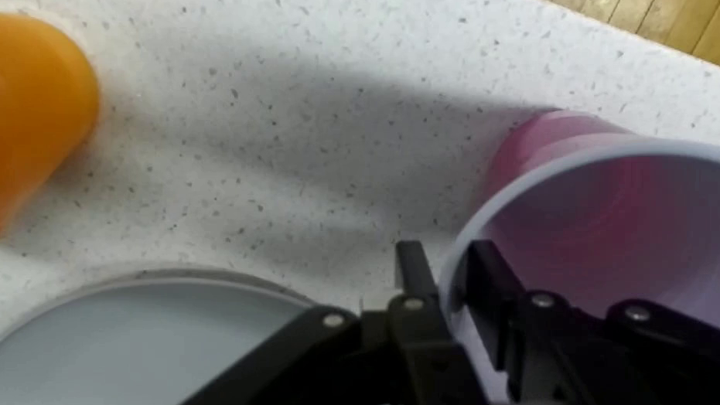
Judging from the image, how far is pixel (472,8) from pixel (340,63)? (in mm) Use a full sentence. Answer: In the real scene, pixel (472,8) and pixel (340,63) are separated by 55 millimeters, point to point.
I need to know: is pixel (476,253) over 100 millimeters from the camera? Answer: yes
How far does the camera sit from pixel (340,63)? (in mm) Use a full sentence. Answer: The camera's distance to pixel (340,63) comes out to 229 millimeters.
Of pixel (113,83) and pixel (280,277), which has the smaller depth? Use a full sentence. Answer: Between pixel (113,83) and pixel (280,277), the one that comes first in depth is pixel (113,83).
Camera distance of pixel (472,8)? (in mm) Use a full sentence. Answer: The camera is separated from pixel (472,8) by 223 millimeters.
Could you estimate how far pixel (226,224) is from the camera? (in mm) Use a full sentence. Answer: The image puts pixel (226,224) at a depth of 255 millimeters.
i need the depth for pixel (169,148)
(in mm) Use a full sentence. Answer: The range from the camera to pixel (169,148) is 241 millimeters.
